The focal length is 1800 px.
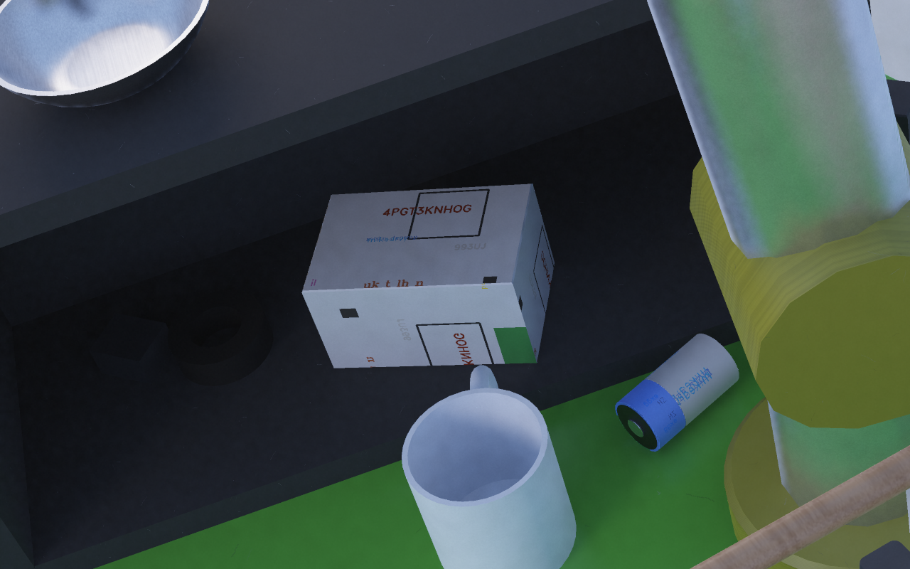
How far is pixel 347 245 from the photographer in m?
0.999

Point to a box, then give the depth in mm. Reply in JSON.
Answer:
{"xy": [431, 277], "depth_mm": 966}

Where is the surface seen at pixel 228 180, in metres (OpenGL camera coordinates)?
(-0.136, 0.063, -1.083)

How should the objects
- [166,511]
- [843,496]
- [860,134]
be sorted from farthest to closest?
[166,511] > [860,134] > [843,496]

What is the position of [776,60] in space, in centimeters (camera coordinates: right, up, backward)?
(11.6, 8.1, -64.9)

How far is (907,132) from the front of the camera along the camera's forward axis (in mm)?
1052

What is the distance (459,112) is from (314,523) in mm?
272

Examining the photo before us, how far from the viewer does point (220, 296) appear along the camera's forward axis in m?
1.063

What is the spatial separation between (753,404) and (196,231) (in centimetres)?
36.0

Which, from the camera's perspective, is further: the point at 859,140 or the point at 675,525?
the point at 675,525

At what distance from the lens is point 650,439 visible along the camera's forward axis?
0.945m

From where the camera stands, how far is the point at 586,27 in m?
0.828

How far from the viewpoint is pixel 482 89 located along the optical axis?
1.084 meters

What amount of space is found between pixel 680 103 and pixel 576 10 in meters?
0.306

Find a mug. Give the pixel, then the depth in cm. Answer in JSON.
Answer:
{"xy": [485, 464], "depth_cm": 95.1}

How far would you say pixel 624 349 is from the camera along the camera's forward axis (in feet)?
3.237

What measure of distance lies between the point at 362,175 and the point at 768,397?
0.417m

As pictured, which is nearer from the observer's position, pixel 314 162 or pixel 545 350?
pixel 545 350

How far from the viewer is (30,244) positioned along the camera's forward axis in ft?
3.539
